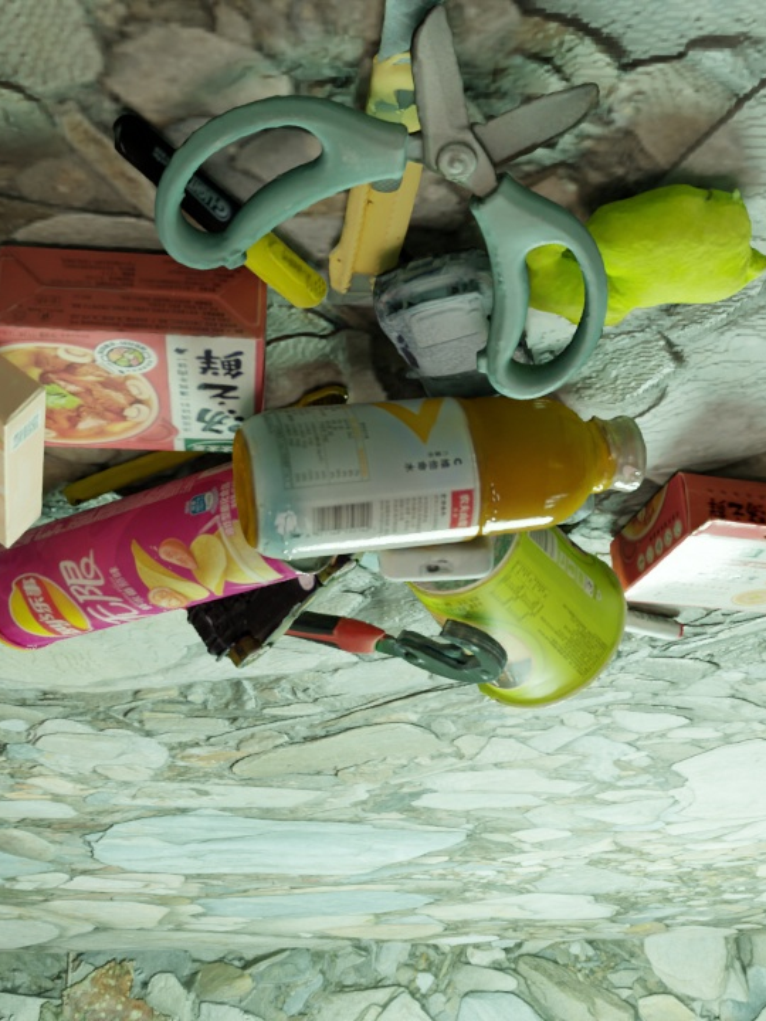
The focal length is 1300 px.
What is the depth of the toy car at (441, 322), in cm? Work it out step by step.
Edges: (435, 256), (435, 396)
Actual span across the line of sight ~ 6.2 cm
Apparent span = 396 - 256 = 140 px
Distance from the camera = focal length * actual span / apparent span = 1300 * 6.2 / 140 = 57.6 cm
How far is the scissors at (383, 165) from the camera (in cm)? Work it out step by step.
Edges: (172, 156), (603, 333)
Actual span across the line of sight ~ 17.6 cm
Apparent span = sqrt((603 - 172)**2 + (333 - 156)**2) = 466 px
Distance from the camera = focal length * actual span / apparent span = 1300 * 17.6 / 466 = 49.1 cm
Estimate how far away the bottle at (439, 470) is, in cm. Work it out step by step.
Edges: (235, 491), (643, 441)
Actual span across the line of sight ~ 19.0 cm
Apparent span = sqrt((643 - 235)**2 + (491 - 441)**2) = 411 px
Distance from the camera = focal length * actual span / apparent span = 1300 * 19.0 / 411 = 60.1 cm
